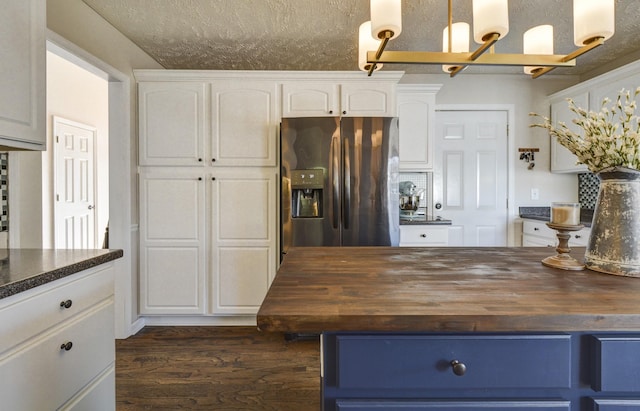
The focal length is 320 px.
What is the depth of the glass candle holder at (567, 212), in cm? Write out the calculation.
Opposite edges: (550, 214), (580, 214)
True size ≈ 10.3 cm
Size in pixels = 580 - 550 = 30 px
Depth = focal length · true size / size in pixels = 320 · 10.3 / 30 = 109.9 cm
